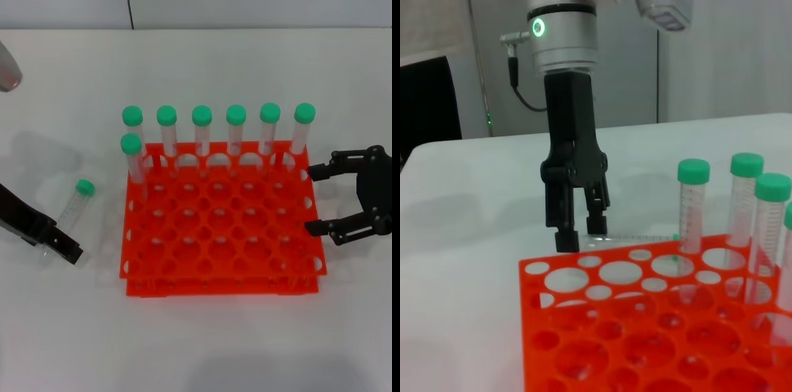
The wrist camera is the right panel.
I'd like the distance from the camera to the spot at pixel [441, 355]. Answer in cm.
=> 35.0 cm.
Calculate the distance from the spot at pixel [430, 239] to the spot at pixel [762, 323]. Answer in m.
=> 0.327 m.
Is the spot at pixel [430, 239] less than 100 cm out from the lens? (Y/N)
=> Y.
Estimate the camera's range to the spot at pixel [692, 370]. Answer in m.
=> 0.265 m.
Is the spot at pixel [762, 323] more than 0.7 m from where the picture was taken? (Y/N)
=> N.
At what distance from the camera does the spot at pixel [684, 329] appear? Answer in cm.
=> 28.2 cm.
